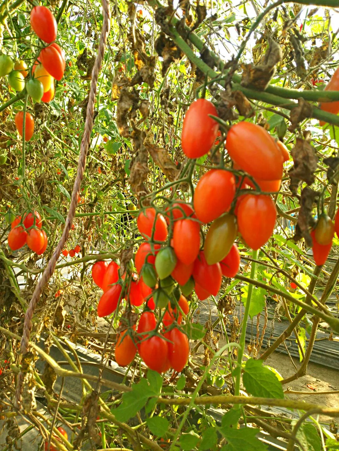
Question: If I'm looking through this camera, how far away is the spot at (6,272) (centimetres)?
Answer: 59.0 centimetres

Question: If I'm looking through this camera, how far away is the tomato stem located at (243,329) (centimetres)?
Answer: 51.6 centimetres

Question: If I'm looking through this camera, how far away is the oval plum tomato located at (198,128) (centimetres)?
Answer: 33.6 centimetres

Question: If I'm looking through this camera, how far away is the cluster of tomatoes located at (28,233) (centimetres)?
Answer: 61.0 centimetres

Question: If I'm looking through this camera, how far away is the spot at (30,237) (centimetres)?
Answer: 60.6 centimetres

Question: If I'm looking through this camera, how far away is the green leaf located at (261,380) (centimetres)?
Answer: 45.1 centimetres

